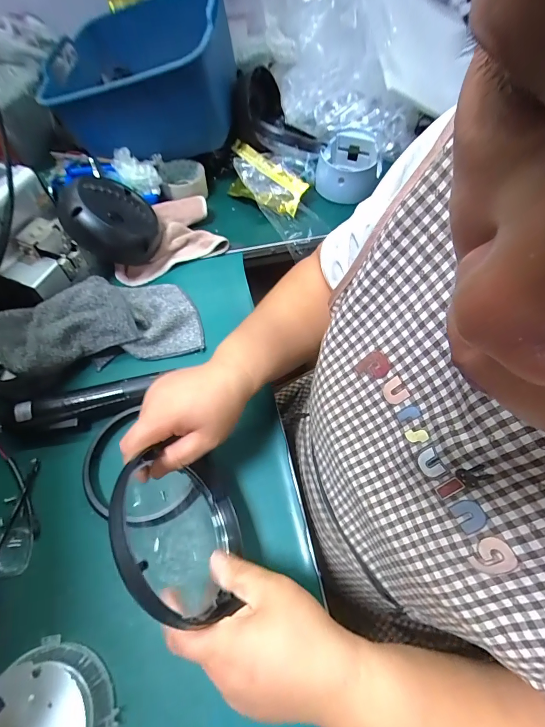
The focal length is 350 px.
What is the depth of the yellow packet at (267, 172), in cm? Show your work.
Endpoints: (232, 148), (305, 192)
Physical size ≈ 14.8 cm
Size in pixels = √((305 − 232)² + (192 − 148)²) = 85 px
Distance from the camera = focal length × physical size / size in pixels = 350 × 14.8 / 85 = 60.9 cm
